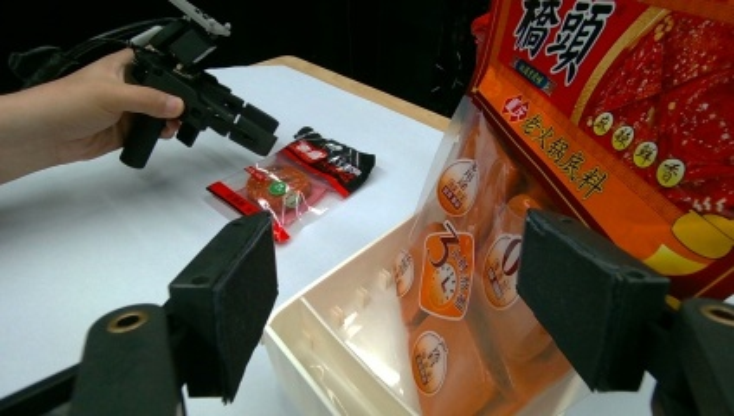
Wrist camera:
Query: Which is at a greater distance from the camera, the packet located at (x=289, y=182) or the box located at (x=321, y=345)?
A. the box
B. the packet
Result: B
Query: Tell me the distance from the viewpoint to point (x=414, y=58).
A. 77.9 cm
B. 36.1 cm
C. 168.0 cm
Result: C
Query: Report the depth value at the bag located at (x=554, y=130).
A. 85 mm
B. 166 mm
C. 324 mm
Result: B
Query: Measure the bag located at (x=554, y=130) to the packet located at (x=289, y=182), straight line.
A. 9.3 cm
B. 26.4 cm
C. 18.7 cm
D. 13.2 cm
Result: B
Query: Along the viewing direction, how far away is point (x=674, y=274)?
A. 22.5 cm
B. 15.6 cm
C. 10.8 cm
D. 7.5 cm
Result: C
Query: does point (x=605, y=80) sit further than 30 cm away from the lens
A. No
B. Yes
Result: A
